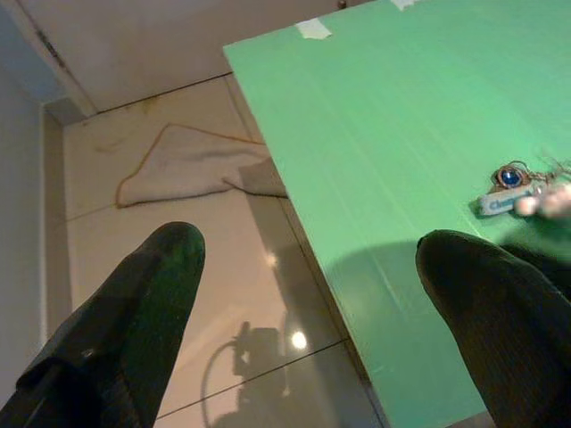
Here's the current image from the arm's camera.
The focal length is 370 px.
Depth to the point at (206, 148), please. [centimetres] 98.2 centimetres.
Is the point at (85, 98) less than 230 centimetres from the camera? Yes.
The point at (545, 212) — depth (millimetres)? Somewhere near 262 millimetres.
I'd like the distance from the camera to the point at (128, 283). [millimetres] It's 67 millimetres away.
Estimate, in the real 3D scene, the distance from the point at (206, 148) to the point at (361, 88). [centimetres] Best guess: 67.9 centimetres.
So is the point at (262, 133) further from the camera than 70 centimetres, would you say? No.
